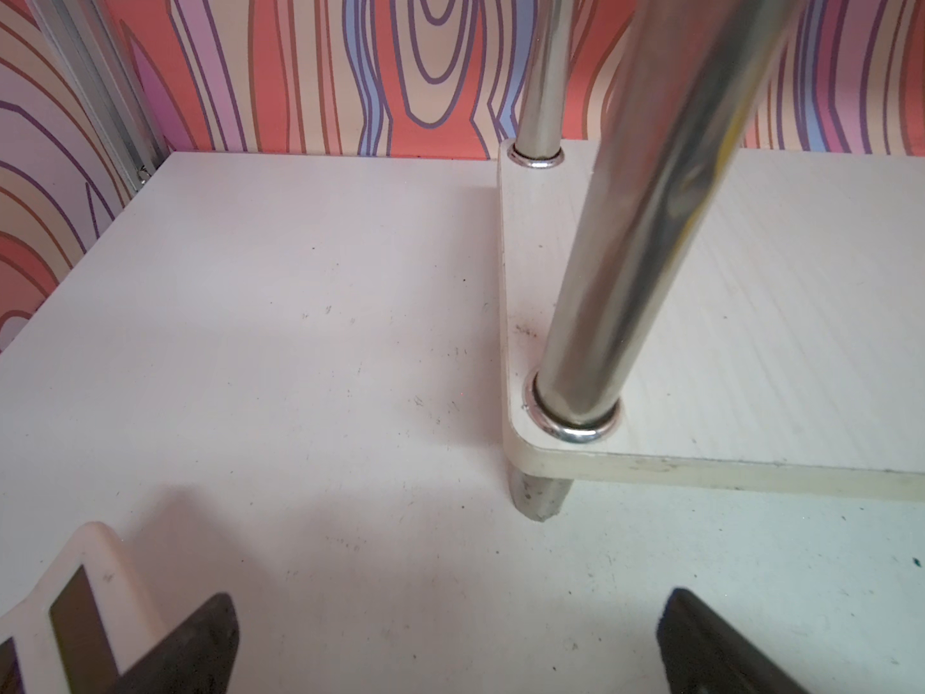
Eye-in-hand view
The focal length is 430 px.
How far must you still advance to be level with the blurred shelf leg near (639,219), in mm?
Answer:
26 mm
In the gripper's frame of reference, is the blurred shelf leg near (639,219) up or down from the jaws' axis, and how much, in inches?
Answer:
up: 3.0 in
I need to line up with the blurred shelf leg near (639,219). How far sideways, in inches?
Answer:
right: 1.5 in
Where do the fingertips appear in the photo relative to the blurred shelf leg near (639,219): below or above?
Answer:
below
